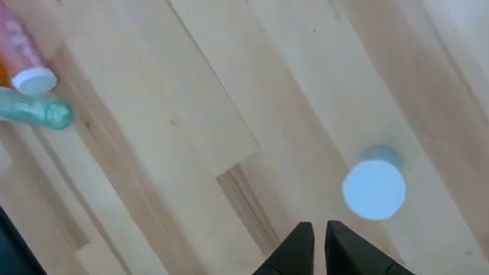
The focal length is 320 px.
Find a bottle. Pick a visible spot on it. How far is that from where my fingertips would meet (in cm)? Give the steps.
Where the fingertips would meet: pixel (318, 235), depth ~ 10.9 cm
Bottle: pixel (10, 105), depth ~ 25.3 cm
Forward = object depth - fingertip depth = 25.3 - 10.9 = 14.4 cm
Right of the fingertips ~ -23.1 cm
Down from the fingertips ~ -7.8 cm
Straight-line distance = sqrt(forward**2 + right**2 + down**2) = sqrt(14.4**2 + (-23.1)**2 + (-7.8)**2) = 28.3 cm
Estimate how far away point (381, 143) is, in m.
0.19
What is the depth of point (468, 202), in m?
0.18
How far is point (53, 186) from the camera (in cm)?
28.8
